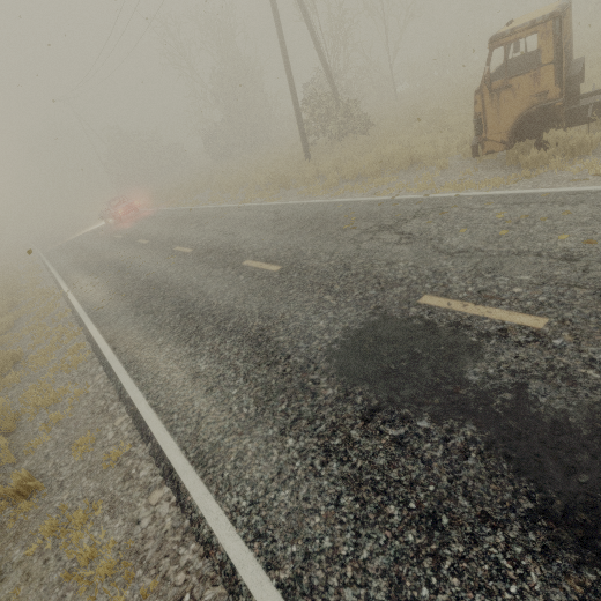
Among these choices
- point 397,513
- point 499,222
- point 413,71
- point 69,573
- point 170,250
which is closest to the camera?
point 397,513

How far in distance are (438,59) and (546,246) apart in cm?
2691

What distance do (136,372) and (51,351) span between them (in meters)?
4.69

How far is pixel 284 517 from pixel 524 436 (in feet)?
6.99

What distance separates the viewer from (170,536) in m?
3.63

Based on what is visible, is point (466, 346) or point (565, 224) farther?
point (565, 224)

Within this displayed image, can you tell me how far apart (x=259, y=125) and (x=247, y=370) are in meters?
30.4

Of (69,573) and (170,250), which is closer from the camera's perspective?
(69,573)

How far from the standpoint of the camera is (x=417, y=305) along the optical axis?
4.98 meters

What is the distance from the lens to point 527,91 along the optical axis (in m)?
7.79

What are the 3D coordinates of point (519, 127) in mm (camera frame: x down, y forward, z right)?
(-3786, 8514, 4810)

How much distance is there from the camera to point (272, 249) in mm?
9029

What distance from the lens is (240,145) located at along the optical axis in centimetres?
3333

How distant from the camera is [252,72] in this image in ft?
98.0

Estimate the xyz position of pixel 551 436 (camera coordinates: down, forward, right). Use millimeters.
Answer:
(1076, 2932, 1975)

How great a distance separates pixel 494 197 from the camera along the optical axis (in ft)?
23.6

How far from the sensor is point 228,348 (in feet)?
19.4

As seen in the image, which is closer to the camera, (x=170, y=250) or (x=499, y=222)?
(x=499, y=222)

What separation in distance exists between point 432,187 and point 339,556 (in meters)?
8.45

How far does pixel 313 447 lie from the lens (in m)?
3.69

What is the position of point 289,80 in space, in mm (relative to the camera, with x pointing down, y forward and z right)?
(-9215, 16007, -496)

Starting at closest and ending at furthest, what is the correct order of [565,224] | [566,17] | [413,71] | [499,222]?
[565,224]
[499,222]
[566,17]
[413,71]
